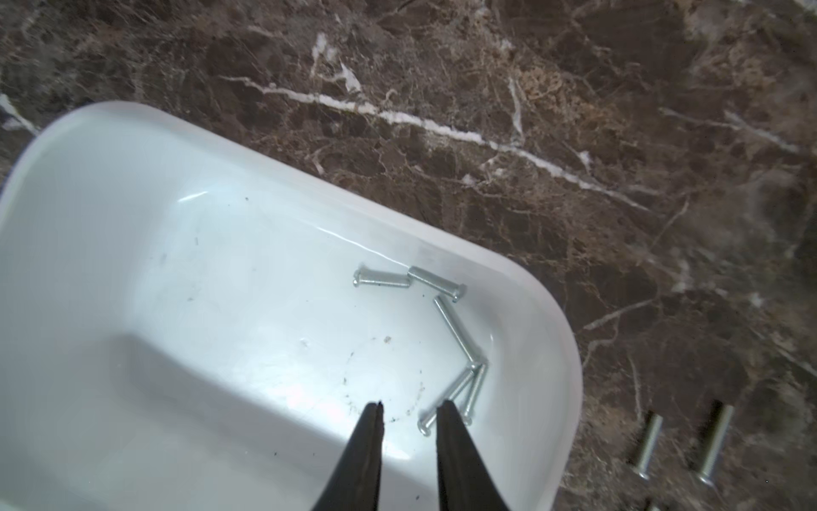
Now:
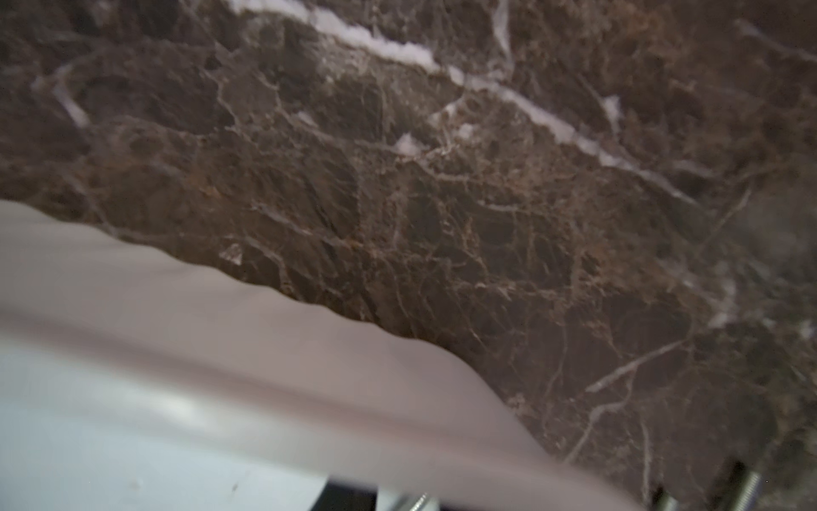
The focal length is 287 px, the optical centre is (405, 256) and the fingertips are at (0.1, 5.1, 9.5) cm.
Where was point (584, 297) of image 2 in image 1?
[576, 265]
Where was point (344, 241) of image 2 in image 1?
[433, 227]
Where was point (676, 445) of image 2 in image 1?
[659, 378]
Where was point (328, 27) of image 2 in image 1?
[430, 127]
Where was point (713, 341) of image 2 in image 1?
[677, 302]
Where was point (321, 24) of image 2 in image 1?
[427, 126]
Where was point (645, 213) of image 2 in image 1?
[613, 215]
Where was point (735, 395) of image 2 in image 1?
[703, 344]
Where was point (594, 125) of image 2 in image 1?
[574, 166]
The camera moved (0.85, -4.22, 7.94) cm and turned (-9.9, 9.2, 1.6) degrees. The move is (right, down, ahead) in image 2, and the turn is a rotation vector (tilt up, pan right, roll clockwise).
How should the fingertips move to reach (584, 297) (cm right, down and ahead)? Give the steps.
Same point in image 1: (576, 265)
Lens distortion: small
With the camera's turn undone = (576, 265) rotated by (9.9, -9.2, -1.6) degrees = (519, 212)
Shift in y = 212 - 297 = -85 px
Pixels from centre = 212 - 256 = -44 px
Depth = (focal length * move down - pixels from centre * move ahead) / shift = (287 * (-4.22) - (-44) * 7.94) / (-85) = (-1211.14 - (-349.36)) / (-85) = -861.78 / (-85) = 10.1 cm
Right of the camera = (x - centre x) * depth / focal length = (584 - 405) * 10.1 / 287 = 6.3 cm
Down from the camera = (y - centre y) * depth / focal length = (297 - 256) * 10.1 / 287 = 1.4 cm
Offset = (right, down, depth) - fingertips = (6.3, 1.4, 10.1) - (0.1, 5.1, 9.5) = (6.2, -3.7, 0.6) cm
Between the fingers? no
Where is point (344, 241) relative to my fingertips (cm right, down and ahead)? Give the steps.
Same point in image 1: (433, 227)
Lens distortion: small
With the camera's turn undone = (433, 227) rotated by (9.9, -9.2, -1.6) degrees = (385, 175)
Shift in y = 175 - 241 = -66 px
Pixels from centre = 175 - 256 = -81 px
Depth = (focal length * move down - pixels from centre * move ahead) / shift = (287 * (-4.22) - (-81) * 7.94) / (-66) = (-1211.14 - (-643.14)) / (-66) = -568 / (-66) = 8.6 cm
Right of the camera = (x - centre x) * depth / focal length = (344 - 405) * 8.6 / 287 = -1.8 cm
Down from the camera = (y - centre y) * depth / focal length = (241 - 256) * 8.6 / 287 = -0.4 cm
Offset = (right, down, depth) - fingertips = (-1.8, -0.4, 8.6) - (0.1, 5.1, 9.5) = (-1.9, -5.5, -0.9) cm
Between the fingers? no
